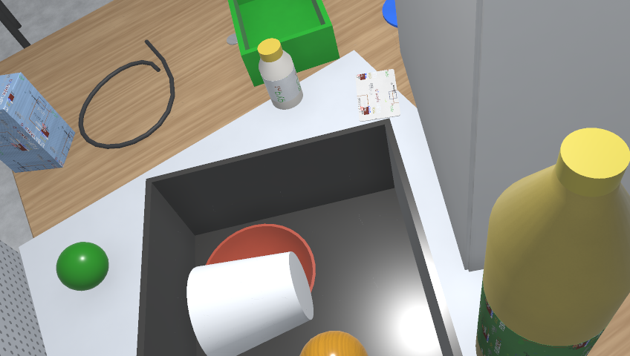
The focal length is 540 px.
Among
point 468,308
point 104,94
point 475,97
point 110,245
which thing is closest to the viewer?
point 475,97

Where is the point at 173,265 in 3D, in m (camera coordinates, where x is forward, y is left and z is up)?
(0.563, 0.148, -0.091)

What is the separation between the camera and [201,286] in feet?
1.537

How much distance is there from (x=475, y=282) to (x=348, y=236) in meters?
0.145

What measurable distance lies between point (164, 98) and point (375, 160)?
1.256 ft

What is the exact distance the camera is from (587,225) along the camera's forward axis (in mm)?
272

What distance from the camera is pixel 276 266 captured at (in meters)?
0.470

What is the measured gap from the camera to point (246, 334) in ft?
1.516

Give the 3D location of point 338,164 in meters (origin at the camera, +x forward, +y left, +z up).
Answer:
(0.580, -0.025, 0.015)

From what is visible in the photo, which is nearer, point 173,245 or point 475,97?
point 475,97

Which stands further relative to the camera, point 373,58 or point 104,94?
point 104,94

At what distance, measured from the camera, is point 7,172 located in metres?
1.767

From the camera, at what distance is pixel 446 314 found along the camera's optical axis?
41.9 centimetres

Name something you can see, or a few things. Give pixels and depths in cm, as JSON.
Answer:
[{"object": "cup", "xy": [247, 302], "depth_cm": 45.8}, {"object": "bottle", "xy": [279, 75], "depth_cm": 69.2}, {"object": "box", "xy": [30, 127], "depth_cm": 71.3}]

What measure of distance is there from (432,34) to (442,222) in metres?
0.228

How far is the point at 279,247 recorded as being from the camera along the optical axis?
60.3cm

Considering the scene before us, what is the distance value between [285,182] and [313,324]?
155mm

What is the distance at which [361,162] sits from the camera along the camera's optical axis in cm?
58.4
